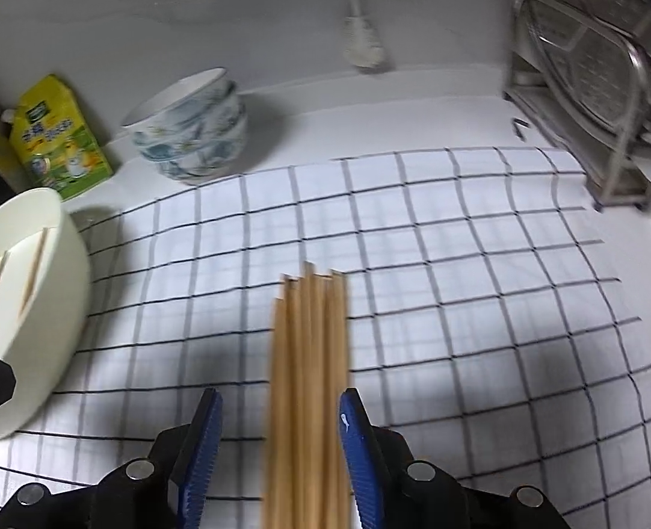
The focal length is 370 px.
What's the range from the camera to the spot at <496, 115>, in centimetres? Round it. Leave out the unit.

40

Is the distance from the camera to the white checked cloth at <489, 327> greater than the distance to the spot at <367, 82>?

no

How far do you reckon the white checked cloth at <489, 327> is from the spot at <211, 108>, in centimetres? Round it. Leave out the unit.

29

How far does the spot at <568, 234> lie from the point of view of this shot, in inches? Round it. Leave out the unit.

11

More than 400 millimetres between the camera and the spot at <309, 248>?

no

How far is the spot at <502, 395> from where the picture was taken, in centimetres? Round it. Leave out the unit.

21

